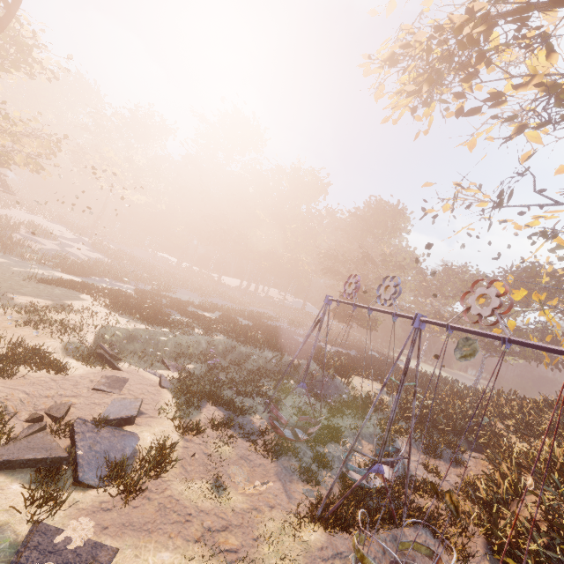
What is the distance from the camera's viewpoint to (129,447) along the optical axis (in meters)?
8.19

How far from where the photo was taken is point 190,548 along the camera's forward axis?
584 cm

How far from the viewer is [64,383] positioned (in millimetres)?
10516

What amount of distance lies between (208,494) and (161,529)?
62.1 inches

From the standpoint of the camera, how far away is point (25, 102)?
64.4m

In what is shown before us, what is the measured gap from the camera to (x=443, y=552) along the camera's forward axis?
804 centimetres

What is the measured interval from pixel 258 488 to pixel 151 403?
5.29 metres

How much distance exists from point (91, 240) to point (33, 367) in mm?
46548

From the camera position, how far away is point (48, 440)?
23.3 ft

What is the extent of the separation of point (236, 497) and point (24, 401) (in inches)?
280

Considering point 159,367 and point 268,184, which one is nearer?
point 159,367

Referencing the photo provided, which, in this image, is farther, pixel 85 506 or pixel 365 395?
pixel 365 395

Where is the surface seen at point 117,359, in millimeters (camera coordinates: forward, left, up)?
(13977, 8146, -3822)

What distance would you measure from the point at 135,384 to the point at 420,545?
1122 centimetres

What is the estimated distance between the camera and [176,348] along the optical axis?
58.0ft

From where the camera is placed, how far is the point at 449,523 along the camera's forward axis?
9344 mm

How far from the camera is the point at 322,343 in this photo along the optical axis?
37844mm

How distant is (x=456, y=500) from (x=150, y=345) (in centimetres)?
1596

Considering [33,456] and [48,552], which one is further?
[33,456]

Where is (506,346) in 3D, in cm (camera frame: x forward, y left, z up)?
(590, -469, -135)

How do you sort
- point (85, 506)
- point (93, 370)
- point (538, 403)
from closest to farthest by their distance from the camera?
point (85, 506) → point (93, 370) → point (538, 403)

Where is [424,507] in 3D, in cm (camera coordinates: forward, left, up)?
(924, -466, -738)

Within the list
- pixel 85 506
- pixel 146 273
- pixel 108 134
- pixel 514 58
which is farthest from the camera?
pixel 108 134
